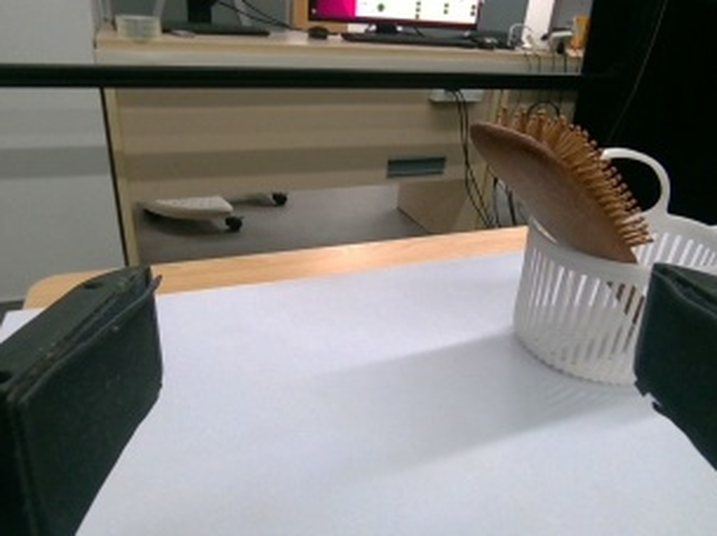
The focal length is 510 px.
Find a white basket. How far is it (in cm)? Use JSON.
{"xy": [581, 295], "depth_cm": 32.2}
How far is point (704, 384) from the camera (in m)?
0.079
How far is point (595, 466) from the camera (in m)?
0.282
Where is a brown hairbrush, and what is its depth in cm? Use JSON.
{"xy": [539, 153], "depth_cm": 26.0}
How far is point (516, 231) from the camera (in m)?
0.631
